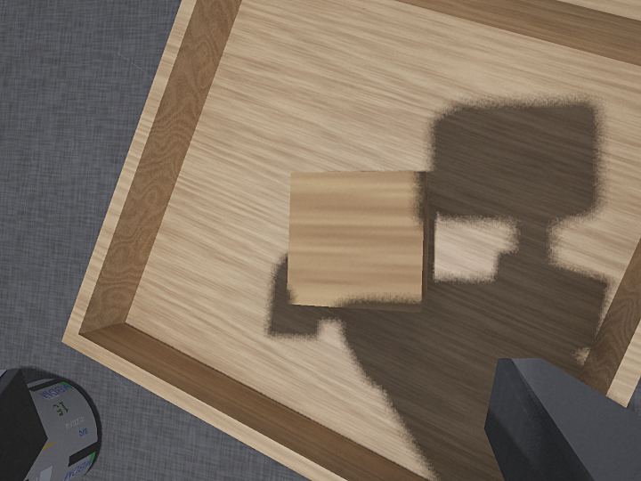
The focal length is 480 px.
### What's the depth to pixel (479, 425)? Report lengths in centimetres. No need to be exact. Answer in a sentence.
The depth of pixel (479, 425) is 24 centimetres.

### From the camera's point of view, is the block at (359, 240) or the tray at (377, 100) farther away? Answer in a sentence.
Of the tray at (377, 100) and the block at (359, 240), the one farther from the camera is the tray.

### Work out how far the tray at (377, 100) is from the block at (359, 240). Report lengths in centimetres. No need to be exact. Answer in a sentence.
As the crow flies, the tray at (377, 100) to the block at (359, 240) is 9 centimetres.

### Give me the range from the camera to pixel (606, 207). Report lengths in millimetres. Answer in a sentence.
From the lens, pixel (606, 207) is about 223 millimetres away.

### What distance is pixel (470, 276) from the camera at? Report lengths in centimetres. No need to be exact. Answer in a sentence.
Pixel (470, 276) lies at roughly 24 centimetres from the camera.

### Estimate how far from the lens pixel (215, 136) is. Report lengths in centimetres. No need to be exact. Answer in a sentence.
Seen from the camera, pixel (215, 136) lies at a depth of 27 centimetres.

